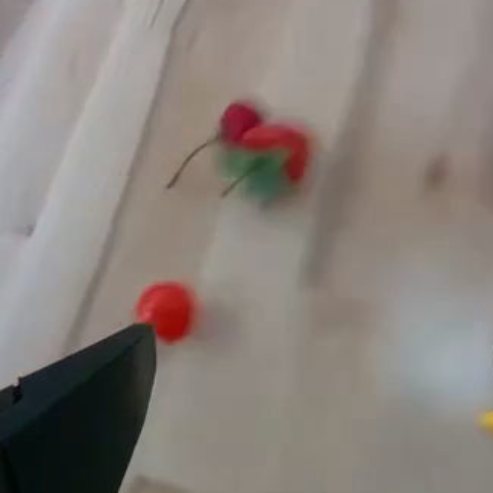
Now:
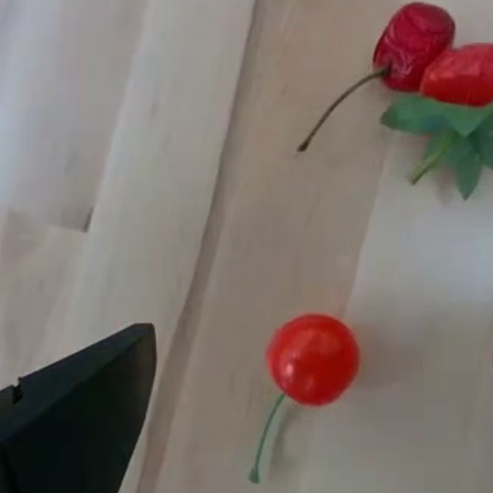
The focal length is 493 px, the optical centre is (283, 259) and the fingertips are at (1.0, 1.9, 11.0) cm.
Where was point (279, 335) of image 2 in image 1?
[143, 293]
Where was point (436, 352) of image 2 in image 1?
[258, 314]
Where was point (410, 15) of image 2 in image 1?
[234, 108]
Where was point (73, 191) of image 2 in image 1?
[23, 212]
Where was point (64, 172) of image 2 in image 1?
[18, 201]
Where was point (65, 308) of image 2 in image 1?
[8, 287]
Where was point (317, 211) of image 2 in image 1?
[178, 225]
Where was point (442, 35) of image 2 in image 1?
[251, 119]
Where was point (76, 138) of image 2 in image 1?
[29, 181]
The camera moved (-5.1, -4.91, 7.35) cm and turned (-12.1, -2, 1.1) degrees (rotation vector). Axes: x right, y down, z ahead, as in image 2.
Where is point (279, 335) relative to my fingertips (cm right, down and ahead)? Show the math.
Same point in image 1: (143, 293)
Lens distortion: small
With the camera's turn undone = (143, 293) rotated by (12.1, 2, -1.1) degrees = (160, 191)
Shift in y = 191 - 335 = -144 px
Pixels from centre = 191 - 259 = -68 px
Depth = (focal length · move down - pixels from centre · move ahead) / shift = (493 · (-4.91) - (-68) · 7.35) / (-144) = (-2420.63 - (-499.8)) / (-144) = -1920.83 / (-144) = 13.3 cm
Right of the camera = (x - centre x) · depth / focal length = (279 - 283) · 13.3 / 493 = -0.1 cm
Down from the camera = (y - centre y) · depth / focal length = (335 - 259) · 13.3 / 493 = 2.1 cm
From the fingertips = (right, down, depth) - fingertips = (-0.1, 2.1, 13.3) - (1.0, 1.9, 11.0) = (-1.1, 0.2, 2.3) cm
Would the fingertips close on that exact spot? no
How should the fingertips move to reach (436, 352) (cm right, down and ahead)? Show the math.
Same point in image 1: (258, 314)
Lens distortion: small
With the camera's turn undone = (258, 314) rotated by (12.1, 2, -1.1) degrees = (275, 210)
Shift in x = 275 - 436 = -161 px
Pixels from centre = 275 - 283 = -8 px
Depth = (focal length · move right - pixels from centre · move ahead) / shift = (493 · (-5.1) - (-8) · 7.35) / (-161) = (-2514.3 - (-58.8)) / (-161) = -2455.5 / (-161) = 15.3 cm
Right of the camera = (x - centre x) · depth / focal length = (436 - 283) · 15.3 / 493 = 4.7 cm
Down from the camera = (y - centre y) · depth / focal length = (352 - 259) · 15.3 / 493 = 2.9 cm
From the fingertips = (right, down, depth) - fingertips = (4.7, 2.9, 15.3) - (1.0, 1.9, 11.0) = (3.7, 1.0, 4.3) cm
Would the fingertips close on that exact spot? no
